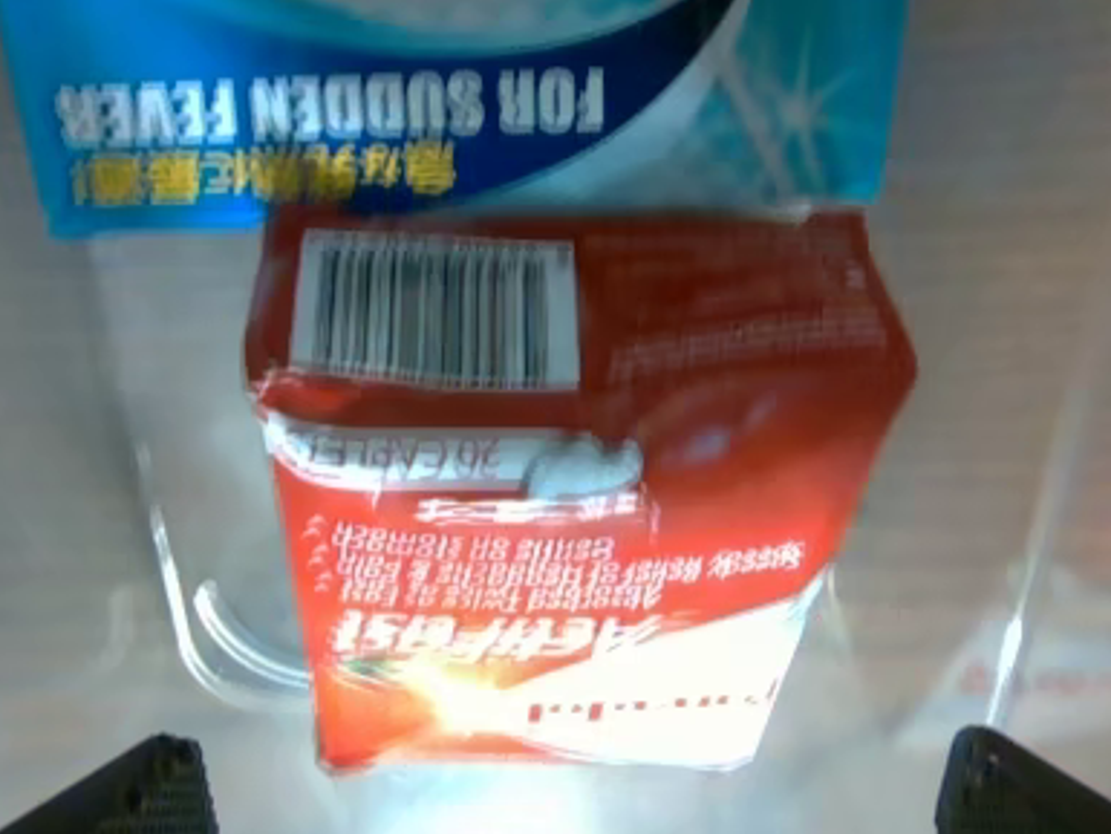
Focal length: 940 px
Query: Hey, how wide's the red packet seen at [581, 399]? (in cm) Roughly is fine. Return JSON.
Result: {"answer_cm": 7}
